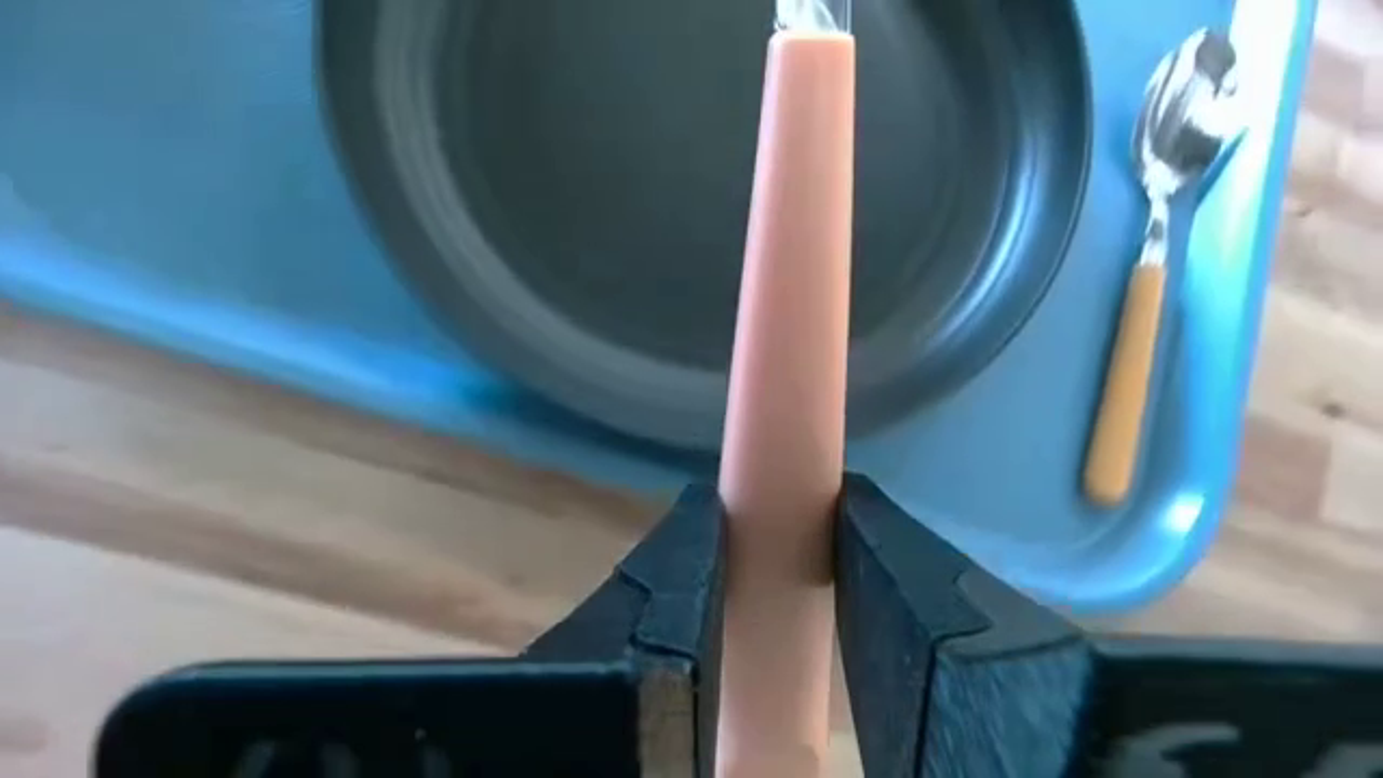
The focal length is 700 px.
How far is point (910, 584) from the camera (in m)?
0.07
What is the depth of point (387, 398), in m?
0.21
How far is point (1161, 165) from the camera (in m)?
0.28
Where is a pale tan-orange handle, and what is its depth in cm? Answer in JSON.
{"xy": [1111, 457], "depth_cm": 26.7}
